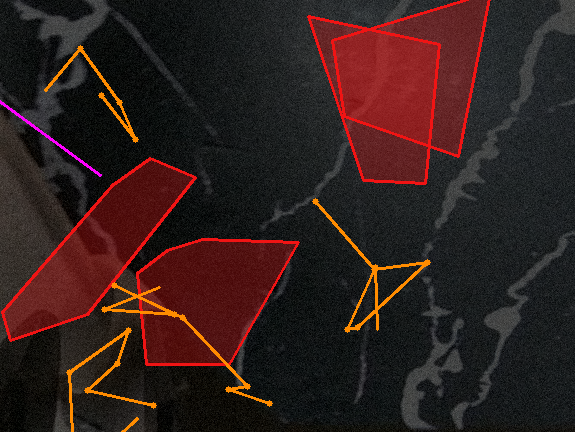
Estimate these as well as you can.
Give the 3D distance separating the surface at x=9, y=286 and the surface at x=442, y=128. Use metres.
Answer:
0.091 m.
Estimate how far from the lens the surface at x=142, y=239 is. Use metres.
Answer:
0.159 m.
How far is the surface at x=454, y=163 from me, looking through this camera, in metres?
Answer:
0.157 m.
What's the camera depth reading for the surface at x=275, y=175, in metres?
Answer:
0.154 m.
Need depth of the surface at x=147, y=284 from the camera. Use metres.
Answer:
0.165 m.
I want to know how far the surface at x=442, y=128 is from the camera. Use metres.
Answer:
0.153 m.
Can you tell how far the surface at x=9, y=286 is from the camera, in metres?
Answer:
0.144 m.
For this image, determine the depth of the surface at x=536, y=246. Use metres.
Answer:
0.169 m.
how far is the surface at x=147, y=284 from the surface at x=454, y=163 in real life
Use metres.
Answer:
0.069 m.
